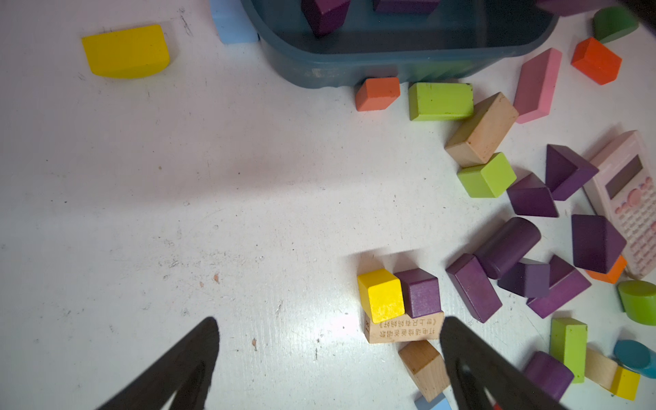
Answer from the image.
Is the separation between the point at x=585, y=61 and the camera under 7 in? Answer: Nope.
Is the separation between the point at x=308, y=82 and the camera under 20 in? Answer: Yep.
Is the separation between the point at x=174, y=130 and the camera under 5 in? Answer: Nope.
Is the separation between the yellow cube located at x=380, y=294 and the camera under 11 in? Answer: Yep.
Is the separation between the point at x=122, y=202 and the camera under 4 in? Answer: Nope.
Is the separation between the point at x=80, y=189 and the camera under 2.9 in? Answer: Nope.
